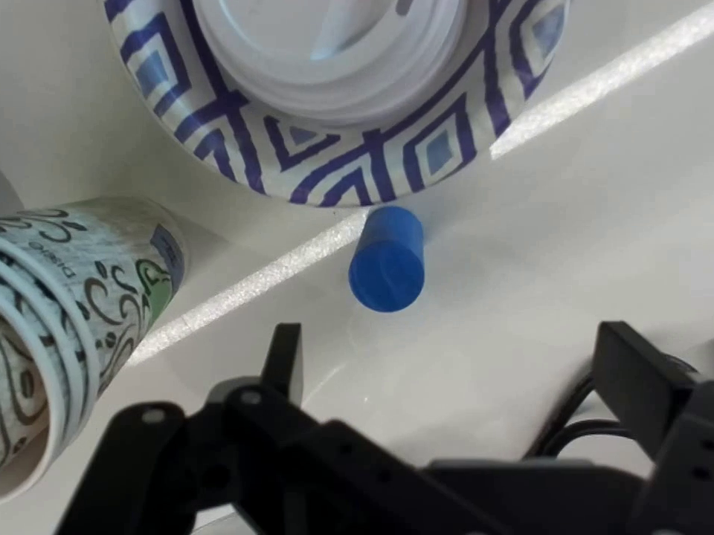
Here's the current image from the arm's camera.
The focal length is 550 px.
Q1. How much distance separates the camera from the spot at (713, 485)?
A1. 83 mm

Q2. From the camera's point of view, which is nearer: the spot at (51, 52) or the spot at (340, 75)?
A2. the spot at (340, 75)

Q3. Is the spot at (449, 37) more distant from the camera than 390 mm? Answer yes or no.
A3. no

Q4. Is it more than 120 mm from the camera to the spot at (386, 249)? Answer yes or no.
A4. yes

